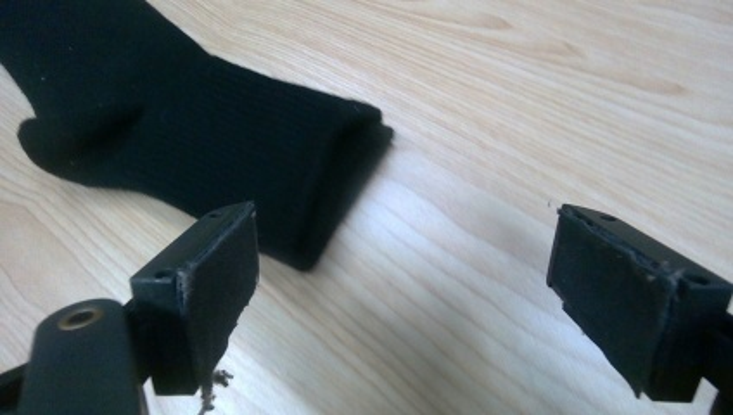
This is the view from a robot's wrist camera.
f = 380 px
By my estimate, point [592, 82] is 175 millimetres from the camera.
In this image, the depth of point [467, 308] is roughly 134 millimetres.
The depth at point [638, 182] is 150 millimetres.
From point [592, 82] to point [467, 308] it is 125 millimetres.
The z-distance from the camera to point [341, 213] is 154 millimetres.
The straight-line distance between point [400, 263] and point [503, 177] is 57 millimetres.
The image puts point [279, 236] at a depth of 143 millimetres.
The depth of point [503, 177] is 156 millimetres.
